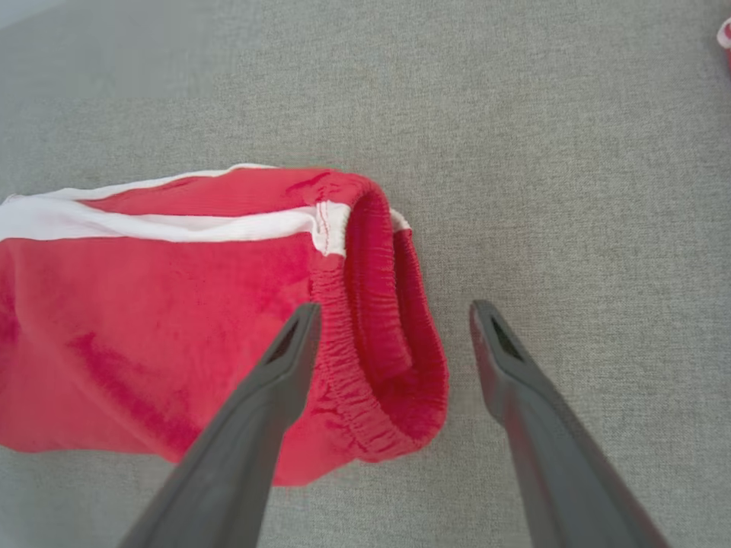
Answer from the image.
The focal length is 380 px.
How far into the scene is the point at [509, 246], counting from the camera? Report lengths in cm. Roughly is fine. approx. 18 cm
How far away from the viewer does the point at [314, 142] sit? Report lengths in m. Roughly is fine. approx. 0.22 m
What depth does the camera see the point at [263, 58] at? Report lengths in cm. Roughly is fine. approx. 25 cm
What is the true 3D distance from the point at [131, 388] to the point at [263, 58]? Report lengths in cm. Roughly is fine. approx. 21 cm
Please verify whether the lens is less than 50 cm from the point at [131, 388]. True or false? true
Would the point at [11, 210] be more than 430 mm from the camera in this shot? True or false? false
